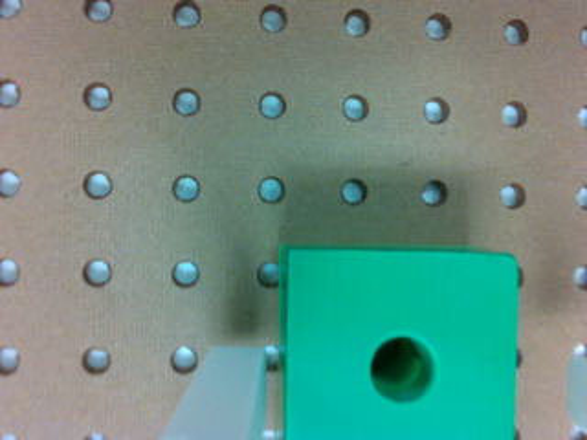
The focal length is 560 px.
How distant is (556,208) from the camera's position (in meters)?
0.180

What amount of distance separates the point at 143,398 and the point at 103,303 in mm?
31

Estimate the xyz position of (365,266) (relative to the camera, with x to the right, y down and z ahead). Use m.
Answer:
(0.018, 0.012, 0.142)

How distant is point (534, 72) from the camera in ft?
0.585

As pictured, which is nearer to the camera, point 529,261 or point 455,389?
point 455,389

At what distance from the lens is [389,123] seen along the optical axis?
6.82 inches

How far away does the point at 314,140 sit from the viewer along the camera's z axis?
17.1 centimetres

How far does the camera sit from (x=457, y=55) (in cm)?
17.5

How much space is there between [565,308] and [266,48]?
0.123 meters

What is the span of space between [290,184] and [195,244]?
34mm

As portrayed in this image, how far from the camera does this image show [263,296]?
6.71 inches

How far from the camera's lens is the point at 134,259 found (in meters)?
0.166

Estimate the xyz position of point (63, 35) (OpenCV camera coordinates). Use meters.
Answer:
(-0.066, -0.053, 0.163)

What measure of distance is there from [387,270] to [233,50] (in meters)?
0.080

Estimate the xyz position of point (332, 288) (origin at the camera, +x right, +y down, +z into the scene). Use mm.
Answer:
(10, 18, 141)

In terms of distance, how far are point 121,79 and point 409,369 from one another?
11.7 centimetres

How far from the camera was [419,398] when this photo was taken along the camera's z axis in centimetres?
14.4

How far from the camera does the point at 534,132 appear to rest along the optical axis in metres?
0.179

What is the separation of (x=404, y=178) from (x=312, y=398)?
2.85 inches
